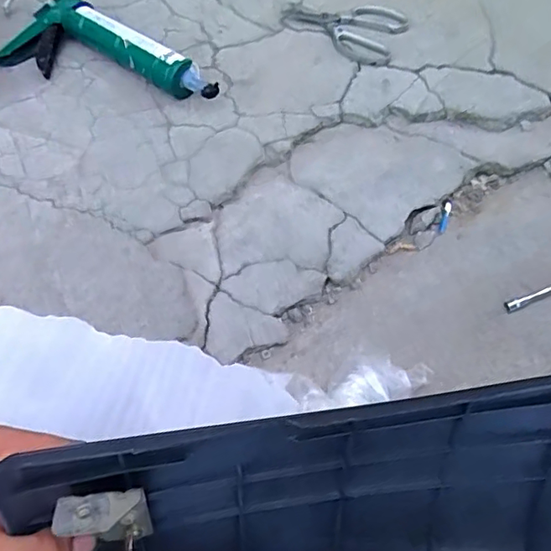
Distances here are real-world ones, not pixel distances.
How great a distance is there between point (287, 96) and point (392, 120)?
141 mm

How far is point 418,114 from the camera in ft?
2.315

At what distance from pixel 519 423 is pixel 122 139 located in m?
0.559

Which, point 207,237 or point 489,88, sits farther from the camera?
point 489,88

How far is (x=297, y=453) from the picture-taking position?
0.924ft

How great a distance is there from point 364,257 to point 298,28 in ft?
1.242

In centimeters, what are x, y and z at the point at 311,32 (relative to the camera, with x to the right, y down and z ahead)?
(5.1, -34.6, 76.6)

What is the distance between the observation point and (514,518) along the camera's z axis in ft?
1.050

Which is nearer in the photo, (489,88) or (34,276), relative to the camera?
(34,276)

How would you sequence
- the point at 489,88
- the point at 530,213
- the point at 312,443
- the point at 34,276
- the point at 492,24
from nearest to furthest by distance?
the point at 312,443 → the point at 34,276 → the point at 530,213 → the point at 489,88 → the point at 492,24

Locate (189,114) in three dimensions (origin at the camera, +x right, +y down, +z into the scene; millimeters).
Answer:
(-111, -209, 696)

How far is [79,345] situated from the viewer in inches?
19.97

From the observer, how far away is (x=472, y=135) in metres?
0.696

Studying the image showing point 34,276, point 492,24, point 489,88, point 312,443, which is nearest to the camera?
point 312,443

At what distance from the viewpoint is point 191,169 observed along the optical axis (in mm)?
649

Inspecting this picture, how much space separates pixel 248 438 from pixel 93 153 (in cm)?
50.1

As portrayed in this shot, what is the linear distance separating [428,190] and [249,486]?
0.464m

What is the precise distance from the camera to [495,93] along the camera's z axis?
2.352 ft

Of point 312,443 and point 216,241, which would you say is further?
point 216,241

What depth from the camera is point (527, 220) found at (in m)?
0.643

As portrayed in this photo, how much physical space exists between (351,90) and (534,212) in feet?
0.912

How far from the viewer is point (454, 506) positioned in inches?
12.65

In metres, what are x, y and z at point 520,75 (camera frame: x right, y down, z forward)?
(0.338, -0.277, 0.746)
